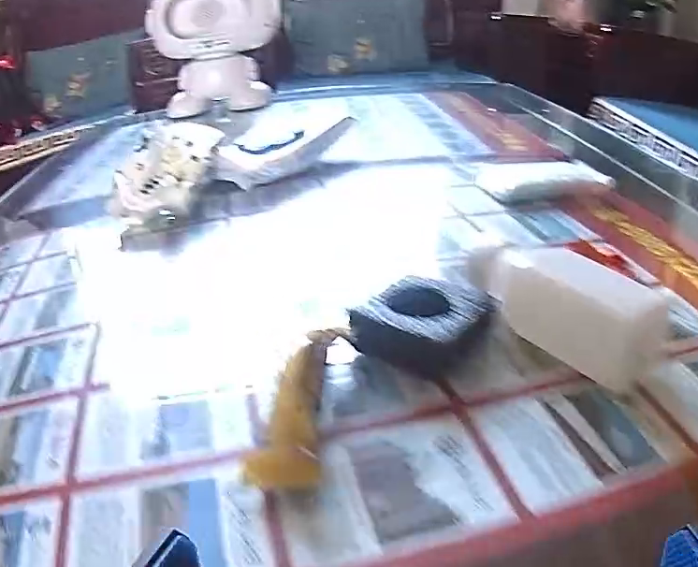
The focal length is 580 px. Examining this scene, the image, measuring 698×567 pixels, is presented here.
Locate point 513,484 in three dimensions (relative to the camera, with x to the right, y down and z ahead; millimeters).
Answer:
(73, 89, 239)

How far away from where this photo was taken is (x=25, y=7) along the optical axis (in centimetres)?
188.1

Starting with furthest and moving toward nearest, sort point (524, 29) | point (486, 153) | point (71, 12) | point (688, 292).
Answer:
point (71, 12) > point (524, 29) > point (486, 153) > point (688, 292)

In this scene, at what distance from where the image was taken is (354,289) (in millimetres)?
407

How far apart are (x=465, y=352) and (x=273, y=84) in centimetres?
175.4

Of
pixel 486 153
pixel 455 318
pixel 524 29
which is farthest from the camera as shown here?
pixel 524 29

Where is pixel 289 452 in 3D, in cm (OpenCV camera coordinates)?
(-2.7, 7.2, 24.0)

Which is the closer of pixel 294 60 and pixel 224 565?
pixel 224 565

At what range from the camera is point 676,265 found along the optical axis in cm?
42.2

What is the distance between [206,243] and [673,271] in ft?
1.303

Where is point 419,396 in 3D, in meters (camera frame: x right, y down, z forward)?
(0.037, 0.060, 0.300)

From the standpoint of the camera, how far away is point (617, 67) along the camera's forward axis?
61.05 inches

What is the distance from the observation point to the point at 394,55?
2029 millimetres

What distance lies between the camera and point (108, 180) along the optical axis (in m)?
0.748

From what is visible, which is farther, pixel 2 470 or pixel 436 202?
pixel 436 202

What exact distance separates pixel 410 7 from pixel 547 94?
0.673m

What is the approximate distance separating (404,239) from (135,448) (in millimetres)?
286

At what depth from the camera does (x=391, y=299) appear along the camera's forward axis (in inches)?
13.50

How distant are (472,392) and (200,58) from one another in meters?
0.987

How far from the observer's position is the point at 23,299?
1.464ft

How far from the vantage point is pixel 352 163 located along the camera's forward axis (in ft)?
2.271

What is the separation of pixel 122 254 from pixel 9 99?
5.661 feet

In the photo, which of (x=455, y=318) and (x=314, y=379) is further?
(x=455, y=318)
